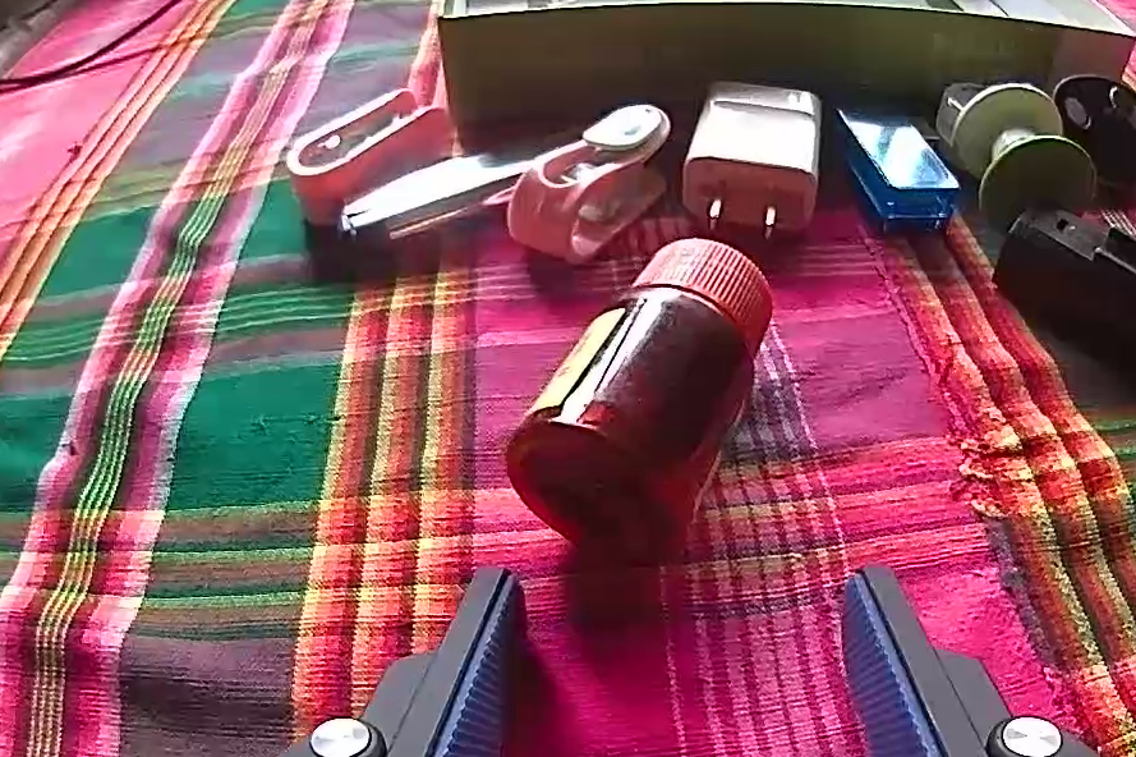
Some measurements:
Query: Moving the red-capped jar horizontally to reach the blue box at (896,168): right or left?
Result: Right
Query: Does moving the green spool to where the red-capped jar is mean moving it farther from the camera or closer to the camera?
Result: Closer
Query: Reply with right or left: which side of the green spool is the red-capped jar on in the image?
Result: Left
Query: The red-capped jar is fixed. To meet it, should the open green box at (772,8) go farther from the camera or closer to the camera? Reply with one of those two words.
Result: Closer
Query: right or left: where does the open green box at (772,8) have to go to get to the green spool?
Result: Right
